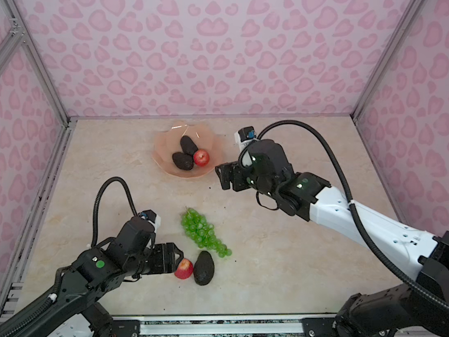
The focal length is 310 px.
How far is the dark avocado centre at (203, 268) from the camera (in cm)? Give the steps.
Edges: (203, 250), (203, 286)
True size ~ 9.4 cm
Size in pixels = 286 - 250 = 36 px
Depth = focal length * true size / size in pixels = 310 * 9.4 / 36 = 80.9 cm
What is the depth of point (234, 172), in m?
0.71
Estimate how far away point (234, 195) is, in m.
1.01
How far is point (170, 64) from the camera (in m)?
1.08
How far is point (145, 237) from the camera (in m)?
0.63
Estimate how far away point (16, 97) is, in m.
0.97
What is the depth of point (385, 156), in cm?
110.7
